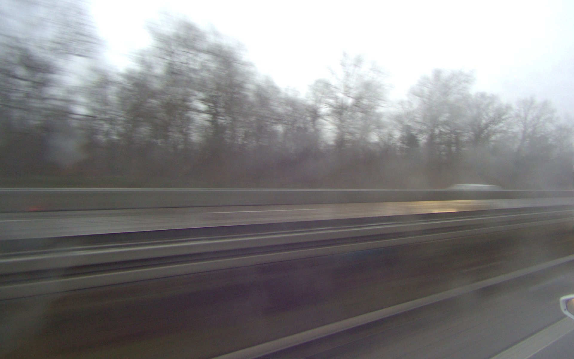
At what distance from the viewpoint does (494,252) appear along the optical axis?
5.48 meters

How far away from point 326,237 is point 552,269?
453 centimetres

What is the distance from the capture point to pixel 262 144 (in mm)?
37764

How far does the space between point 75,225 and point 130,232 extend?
683mm

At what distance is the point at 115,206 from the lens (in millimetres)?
2800

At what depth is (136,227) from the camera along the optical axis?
339 centimetres

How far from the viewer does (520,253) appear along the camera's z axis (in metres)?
5.67

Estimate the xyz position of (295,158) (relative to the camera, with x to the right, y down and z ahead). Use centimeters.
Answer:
(88, -323, 4184)

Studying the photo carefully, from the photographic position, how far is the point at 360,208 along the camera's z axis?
469 cm

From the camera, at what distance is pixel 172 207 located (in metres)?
3.08

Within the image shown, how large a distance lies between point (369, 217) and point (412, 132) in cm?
4914

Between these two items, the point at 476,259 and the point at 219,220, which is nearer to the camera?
the point at 219,220

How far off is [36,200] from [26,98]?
2565cm

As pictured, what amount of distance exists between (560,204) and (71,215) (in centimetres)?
1186

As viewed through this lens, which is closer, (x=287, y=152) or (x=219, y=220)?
(x=219, y=220)

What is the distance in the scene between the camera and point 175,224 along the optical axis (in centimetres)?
351

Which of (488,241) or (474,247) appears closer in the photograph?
(474,247)

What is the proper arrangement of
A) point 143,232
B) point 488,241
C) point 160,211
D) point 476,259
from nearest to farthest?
1. point 160,211
2. point 143,232
3. point 476,259
4. point 488,241

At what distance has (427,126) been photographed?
49835mm

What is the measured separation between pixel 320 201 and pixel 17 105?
97.5ft

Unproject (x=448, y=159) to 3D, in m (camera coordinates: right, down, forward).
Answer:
(27.34, -3.76, 50.56)

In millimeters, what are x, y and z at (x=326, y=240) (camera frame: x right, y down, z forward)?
(497, 743, 3864)

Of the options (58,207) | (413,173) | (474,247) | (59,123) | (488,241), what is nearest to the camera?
(58,207)
